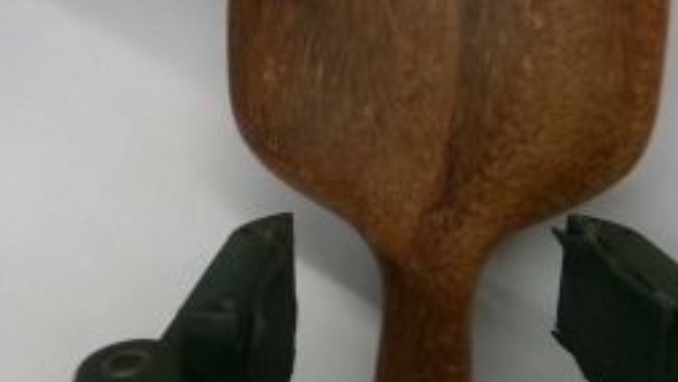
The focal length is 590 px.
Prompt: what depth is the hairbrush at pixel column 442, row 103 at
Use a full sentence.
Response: In this image, the depth of the hairbrush at pixel column 442, row 103 is roughly 8cm.

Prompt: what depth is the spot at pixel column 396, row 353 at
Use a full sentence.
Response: In this image, the depth of the spot at pixel column 396, row 353 is roughly 9cm.

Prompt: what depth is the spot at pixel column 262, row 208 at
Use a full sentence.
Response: In this image, the depth of the spot at pixel column 262, row 208 is roughly 14cm.

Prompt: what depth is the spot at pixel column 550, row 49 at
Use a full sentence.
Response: In this image, the depth of the spot at pixel column 550, row 49 is roughly 10cm.

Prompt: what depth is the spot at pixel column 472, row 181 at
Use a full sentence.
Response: In this image, the depth of the spot at pixel column 472, row 181 is roughly 8cm.

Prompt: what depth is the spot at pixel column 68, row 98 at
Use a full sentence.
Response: In this image, the depth of the spot at pixel column 68, row 98 is roughly 15cm.

